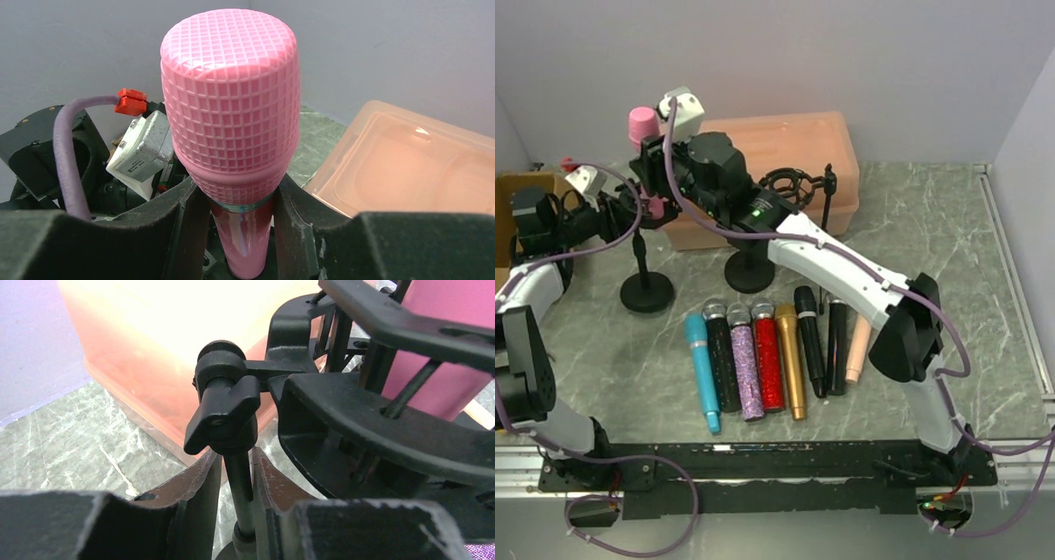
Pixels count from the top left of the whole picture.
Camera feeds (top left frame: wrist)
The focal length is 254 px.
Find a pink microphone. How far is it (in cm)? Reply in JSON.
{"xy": [231, 105], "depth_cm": 6.2}
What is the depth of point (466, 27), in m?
0.324
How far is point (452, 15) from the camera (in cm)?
32.6
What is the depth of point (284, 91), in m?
0.066
